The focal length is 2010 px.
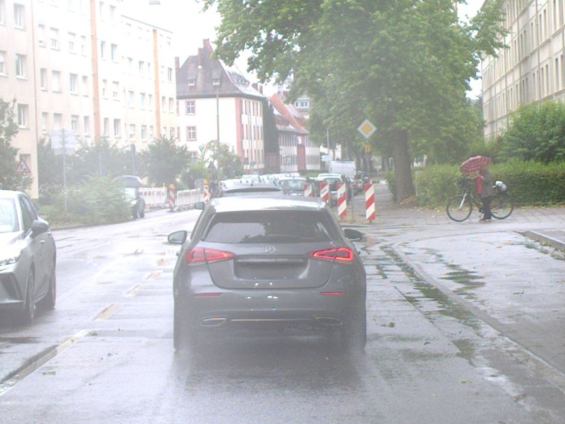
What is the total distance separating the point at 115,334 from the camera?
20575 mm

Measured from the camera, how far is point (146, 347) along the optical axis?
17.5m

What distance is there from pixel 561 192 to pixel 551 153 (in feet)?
10.5

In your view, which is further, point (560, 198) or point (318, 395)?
point (560, 198)

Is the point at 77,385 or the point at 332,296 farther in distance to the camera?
the point at 332,296

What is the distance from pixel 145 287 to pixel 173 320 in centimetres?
37

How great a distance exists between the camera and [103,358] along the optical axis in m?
17.3

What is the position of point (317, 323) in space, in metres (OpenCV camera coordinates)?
(0.30, 0.96, 17.39)

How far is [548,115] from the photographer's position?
65.5 metres

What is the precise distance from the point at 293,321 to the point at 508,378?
2.37 m

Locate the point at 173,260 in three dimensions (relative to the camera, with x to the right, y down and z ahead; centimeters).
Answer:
(-96, 42, 1750)

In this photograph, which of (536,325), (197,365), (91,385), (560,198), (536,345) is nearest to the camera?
(91,385)

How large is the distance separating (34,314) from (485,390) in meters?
8.54

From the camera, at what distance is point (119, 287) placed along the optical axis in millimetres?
17432

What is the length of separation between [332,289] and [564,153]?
48.2m

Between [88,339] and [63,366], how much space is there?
3037mm

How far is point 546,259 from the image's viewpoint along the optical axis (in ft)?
115

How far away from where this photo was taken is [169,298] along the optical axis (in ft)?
57.2

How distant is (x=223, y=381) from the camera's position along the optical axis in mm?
17391

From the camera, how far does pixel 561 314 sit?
22.4 metres

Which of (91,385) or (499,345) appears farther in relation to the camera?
(499,345)

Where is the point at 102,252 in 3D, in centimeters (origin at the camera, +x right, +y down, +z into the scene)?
(-158, 35, 1754)

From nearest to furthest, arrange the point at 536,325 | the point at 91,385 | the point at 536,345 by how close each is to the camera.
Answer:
the point at 91,385 < the point at 536,345 < the point at 536,325
